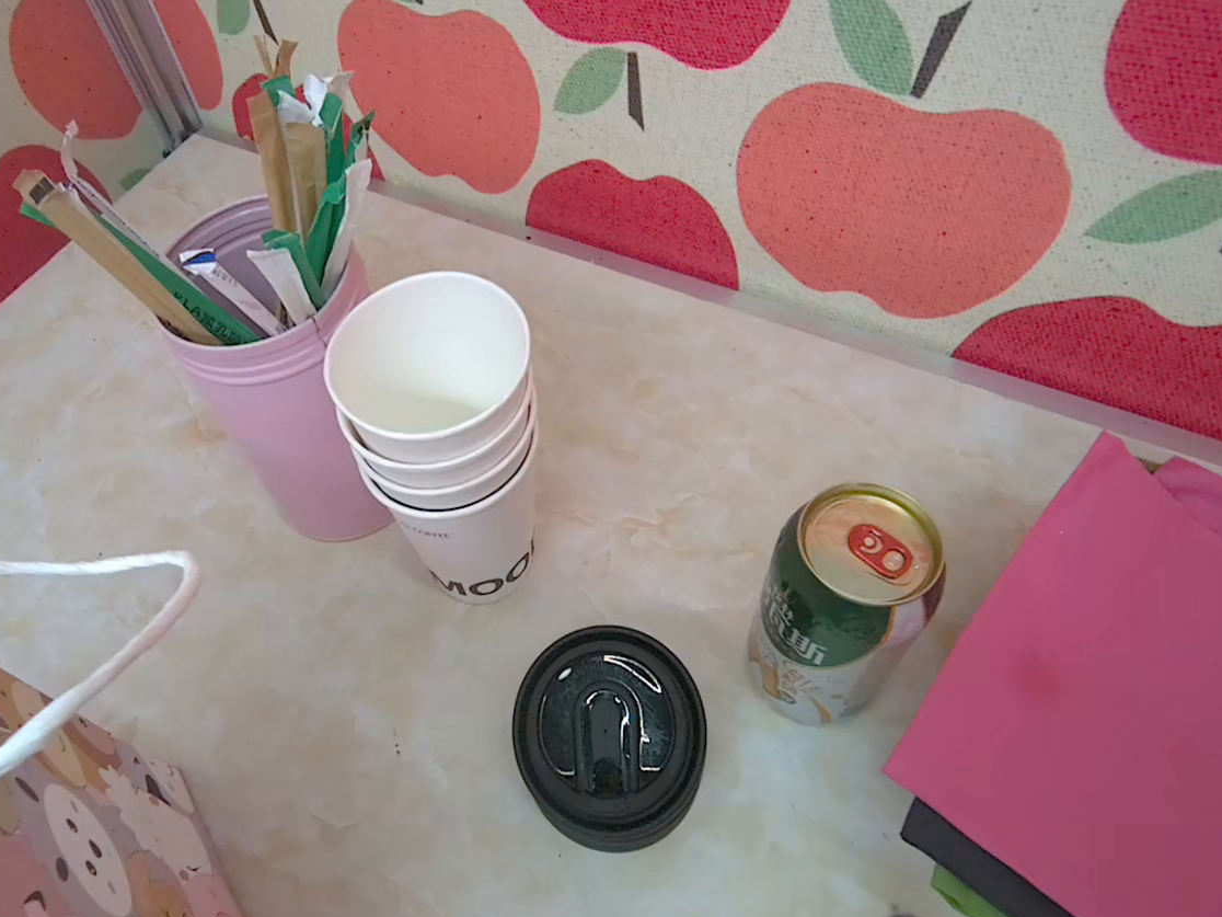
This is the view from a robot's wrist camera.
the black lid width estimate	9 cm
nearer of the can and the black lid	the can
